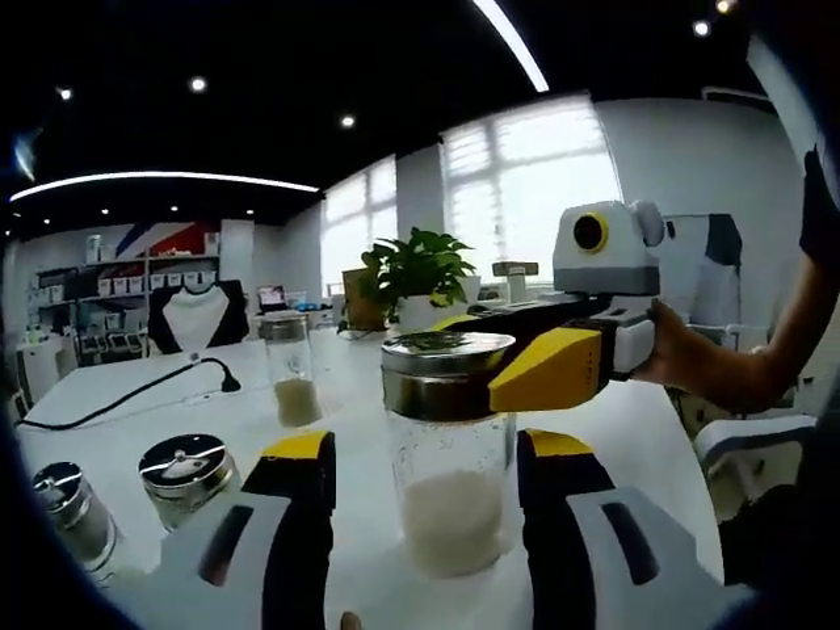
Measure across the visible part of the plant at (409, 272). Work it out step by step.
Real span ≈ 35.3 cm
Edges: (360, 286), (461, 258)
Span in pixels = √((461 - 360)² + (286 - 258)²) = 105 px
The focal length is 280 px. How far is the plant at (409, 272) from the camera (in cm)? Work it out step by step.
Depth = focal length · real span / span in pixels = 280 · 35.3 / 105 = 94.1 cm
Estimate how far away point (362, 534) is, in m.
0.125
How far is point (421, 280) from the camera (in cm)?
90.7
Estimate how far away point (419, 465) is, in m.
0.090
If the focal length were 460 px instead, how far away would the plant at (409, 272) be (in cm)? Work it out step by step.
Depth = focal length · real span / span in pixels = 460 · 35.3 / 105 = 154.6 cm
